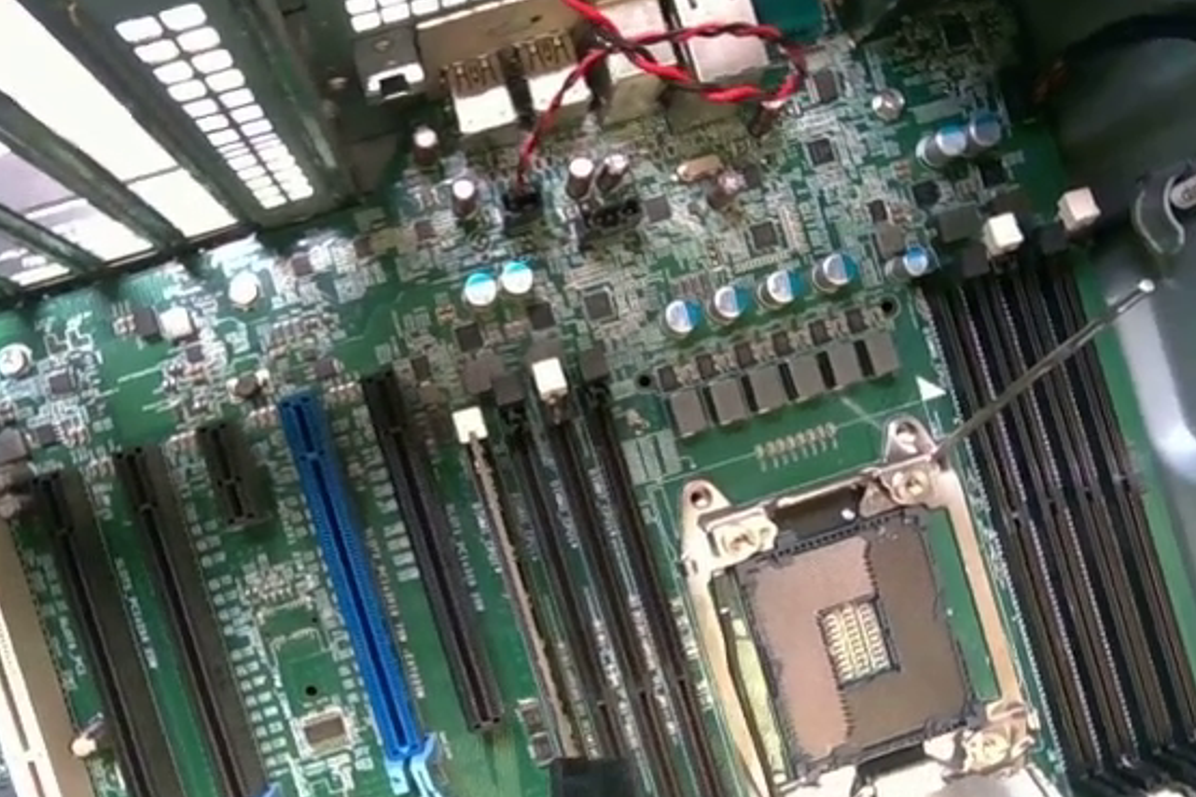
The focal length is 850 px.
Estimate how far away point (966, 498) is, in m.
0.22
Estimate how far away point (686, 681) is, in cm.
21.1
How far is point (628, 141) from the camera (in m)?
0.21
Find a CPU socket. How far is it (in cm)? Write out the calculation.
Position in the image: (856, 647)
Edges: (717, 688), (998, 605)
Size in the image = √((998 − 717)² + (688 − 605)²) = 293 px
Actual size ≈ 7.7 cm
Depth = focal length × actual size ÷ size in the image = 850 × 7.7 ÷ 293 = 22.3 cm
